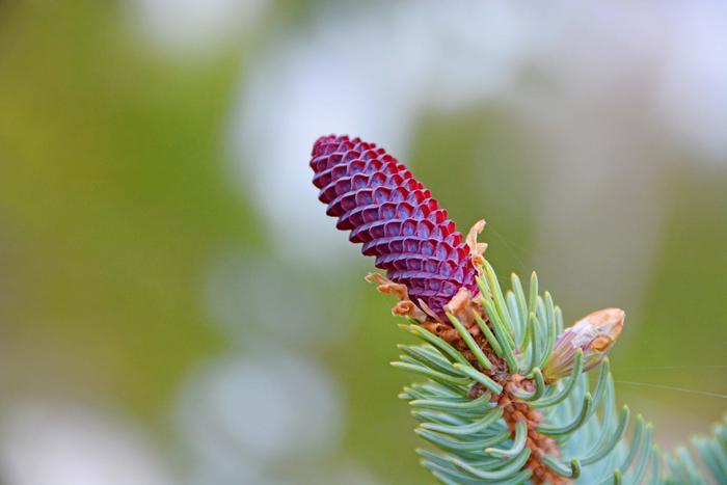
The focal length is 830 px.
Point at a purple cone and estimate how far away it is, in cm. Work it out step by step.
Position in the image: (392, 218)
Opposite edges: (319, 139), (473, 291)
Apparent span = √((473 − 319)² + (291 − 139)²) = 216 px
Actual span ≈ 4.0 cm
Depth = focal length × actual span / apparent span = 830 × 4.0 / 216 = 15.4 cm
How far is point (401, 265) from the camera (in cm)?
15.5
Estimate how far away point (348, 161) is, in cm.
15.3
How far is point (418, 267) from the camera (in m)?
0.15
